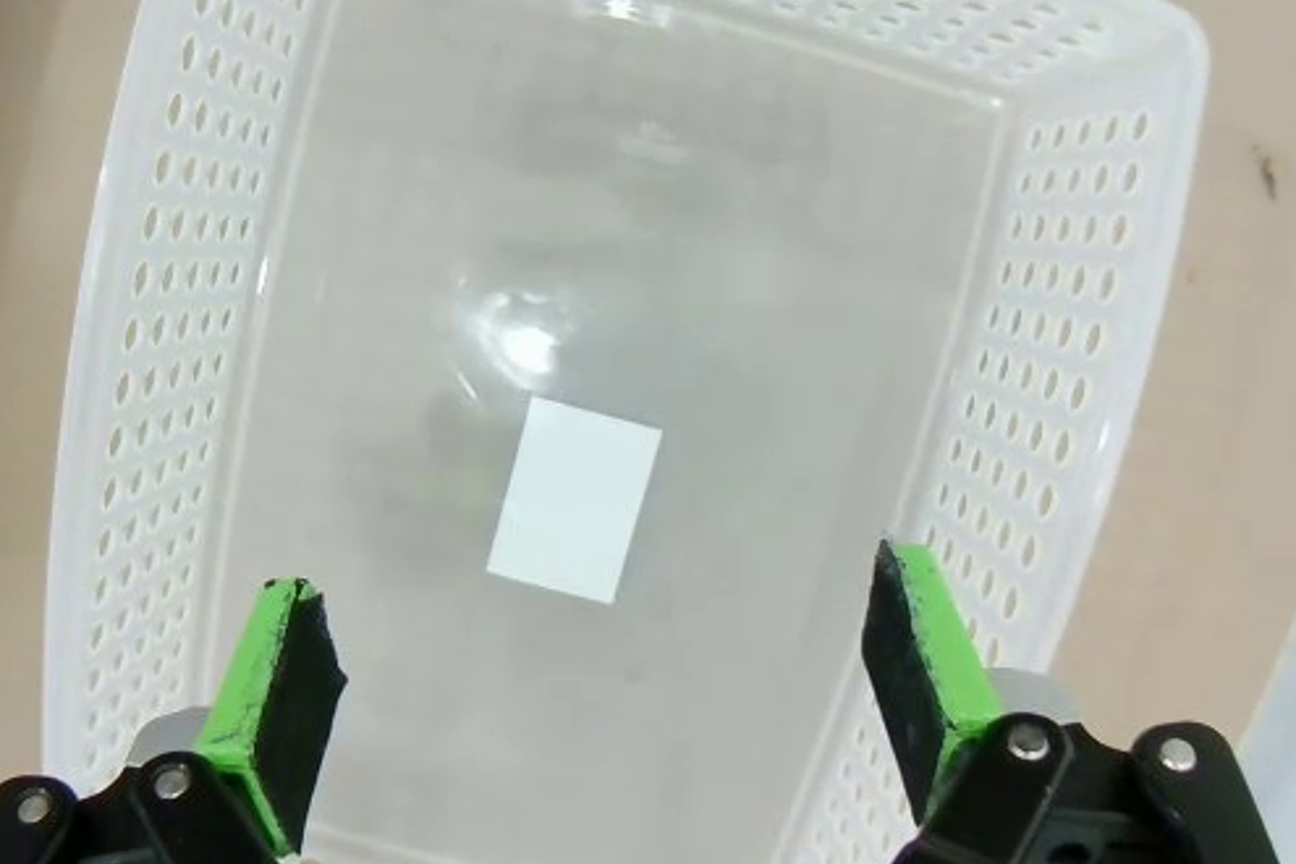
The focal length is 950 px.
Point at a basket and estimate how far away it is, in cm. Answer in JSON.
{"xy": [629, 213], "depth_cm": 24.4}
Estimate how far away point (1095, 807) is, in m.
0.079
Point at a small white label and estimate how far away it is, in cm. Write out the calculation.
Pixel: (585, 462)
Edges: (550, 586), (596, 414)
Size in pixels = √((596 - 550)² + (586 - 414)²) = 178 px
Actual size ≈ 5.0 cm
Distance from the camera = focal length · actual size / size in pixels = 950 · 5.0 / 178 = 26.7 cm
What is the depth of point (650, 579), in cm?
25.8
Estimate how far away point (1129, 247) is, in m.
0.178
